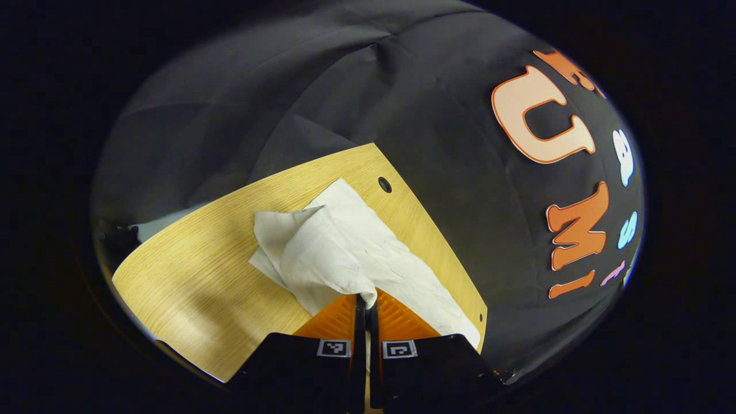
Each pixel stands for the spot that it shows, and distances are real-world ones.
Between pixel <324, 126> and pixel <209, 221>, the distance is 48.8 cm.
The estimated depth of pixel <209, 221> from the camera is 17.6 cm.
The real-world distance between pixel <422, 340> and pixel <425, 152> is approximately 58.6 cm.
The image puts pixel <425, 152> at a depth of 54.5 cm.
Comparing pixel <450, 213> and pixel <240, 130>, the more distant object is pixel <450, 213>.
